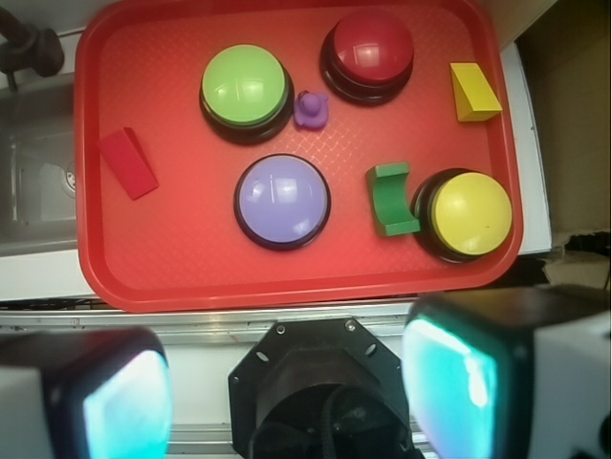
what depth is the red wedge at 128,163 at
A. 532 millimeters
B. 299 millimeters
B. 299 millimeters
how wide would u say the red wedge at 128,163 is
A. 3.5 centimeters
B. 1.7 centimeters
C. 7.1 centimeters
A. 3.5 centimeters
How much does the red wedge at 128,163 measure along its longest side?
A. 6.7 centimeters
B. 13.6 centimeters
A. 6.7 centimeters
